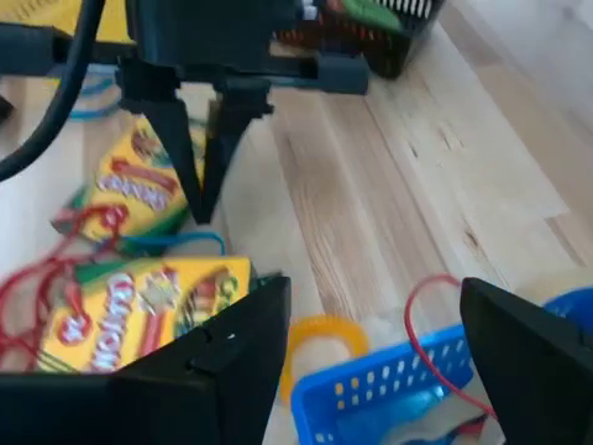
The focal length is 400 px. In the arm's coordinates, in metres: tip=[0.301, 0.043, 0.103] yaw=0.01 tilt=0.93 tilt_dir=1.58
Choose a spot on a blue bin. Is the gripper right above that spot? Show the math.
Blue bin: pixel (410, 378)
Going straight down, the gripper lands at: (364, 357)
Gap right in the picture ≈ 0.024 m
Gap up in the picture ≈ -0.002 m
Picture right, in the arm's axes = (cos(yaw), sin(yaw)) = (cos(0.01), sin(0.01)) = (1.000, 0.010)
Picture up, in the arm's axes = (-sin(yaw), cos(yaw)) = (-0.010, 1.000)
Move = gap right · picture right + gap up · picture up = 0.024 · (1.000, 0.010) + (-0.002) · (-0.010, 1.000) = (0.024, -0.002) m
New position = tip + move = (0.301, 0.043) + (0.024, -0.002) = (0.325, 0.041) m
Distance to move = √(0.024² + (-0.002)²) = 0.024 m
Lined up (within 0.02 m)? 0.024 ≥ 0.02, so no
